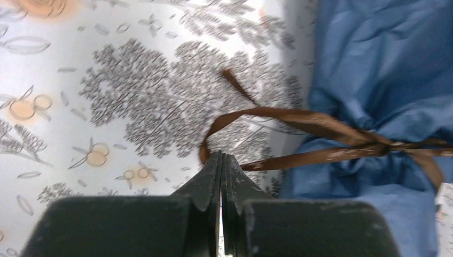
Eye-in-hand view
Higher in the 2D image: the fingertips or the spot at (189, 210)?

the fingertips

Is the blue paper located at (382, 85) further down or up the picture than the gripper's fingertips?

up

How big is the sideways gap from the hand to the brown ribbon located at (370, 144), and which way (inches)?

3.6 right

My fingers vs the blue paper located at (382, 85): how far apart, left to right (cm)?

10.1 right

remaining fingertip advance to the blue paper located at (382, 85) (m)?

0.034

